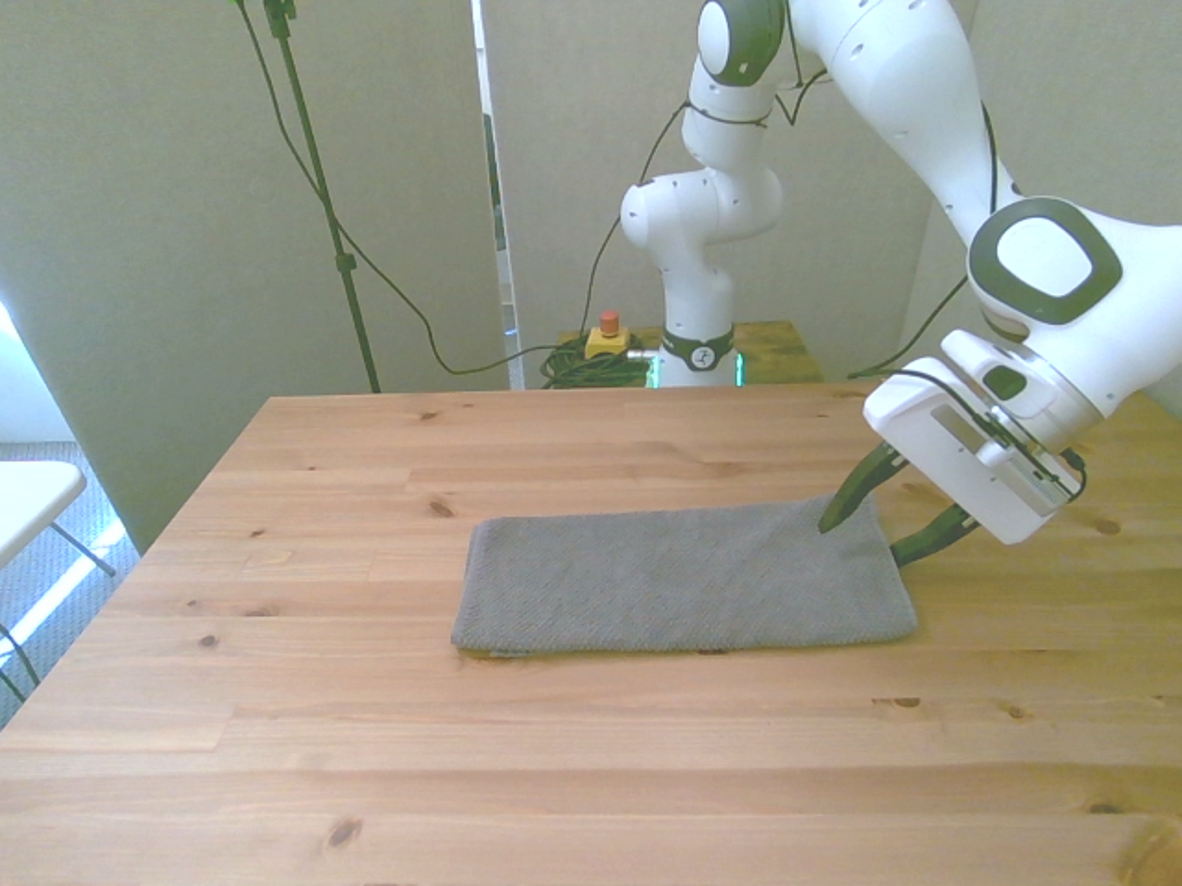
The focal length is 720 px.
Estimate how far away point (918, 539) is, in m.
0.66
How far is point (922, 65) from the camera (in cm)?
62.3
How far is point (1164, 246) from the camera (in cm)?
52.2
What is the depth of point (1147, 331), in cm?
52.0
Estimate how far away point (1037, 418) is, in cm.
55.4
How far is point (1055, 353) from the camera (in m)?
0.55
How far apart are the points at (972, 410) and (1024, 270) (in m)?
0.11
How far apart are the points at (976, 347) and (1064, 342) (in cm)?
6.5
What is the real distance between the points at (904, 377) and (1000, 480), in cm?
12.7
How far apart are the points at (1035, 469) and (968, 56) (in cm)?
36.3
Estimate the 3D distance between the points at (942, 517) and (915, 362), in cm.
15.6
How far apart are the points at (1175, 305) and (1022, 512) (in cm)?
19.7
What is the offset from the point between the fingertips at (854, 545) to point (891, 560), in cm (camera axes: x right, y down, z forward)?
3.7, 1.5, 0.8
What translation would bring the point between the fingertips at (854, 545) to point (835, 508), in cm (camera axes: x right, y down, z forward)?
-2.7, -3.7, -2.9
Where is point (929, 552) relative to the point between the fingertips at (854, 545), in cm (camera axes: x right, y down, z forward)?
6.5, 0.5, -1.0
